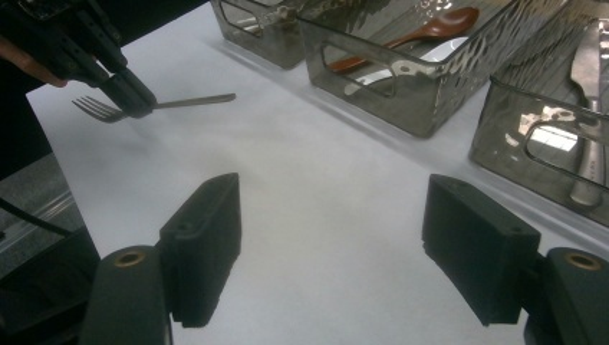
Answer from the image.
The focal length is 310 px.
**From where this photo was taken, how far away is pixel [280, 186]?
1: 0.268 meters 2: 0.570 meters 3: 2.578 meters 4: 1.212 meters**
1

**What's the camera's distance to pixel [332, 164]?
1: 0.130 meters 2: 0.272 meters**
2

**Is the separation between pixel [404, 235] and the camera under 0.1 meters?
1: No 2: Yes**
1

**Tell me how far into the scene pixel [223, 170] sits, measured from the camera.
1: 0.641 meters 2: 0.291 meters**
2

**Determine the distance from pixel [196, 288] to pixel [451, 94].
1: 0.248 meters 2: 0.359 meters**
1

